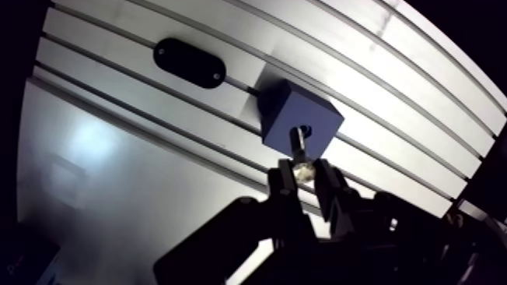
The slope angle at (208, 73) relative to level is 7°.
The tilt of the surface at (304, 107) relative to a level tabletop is 3°.
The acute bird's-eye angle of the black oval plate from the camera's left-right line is 27°.
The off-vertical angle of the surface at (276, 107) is 5°.
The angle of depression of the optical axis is 68°.
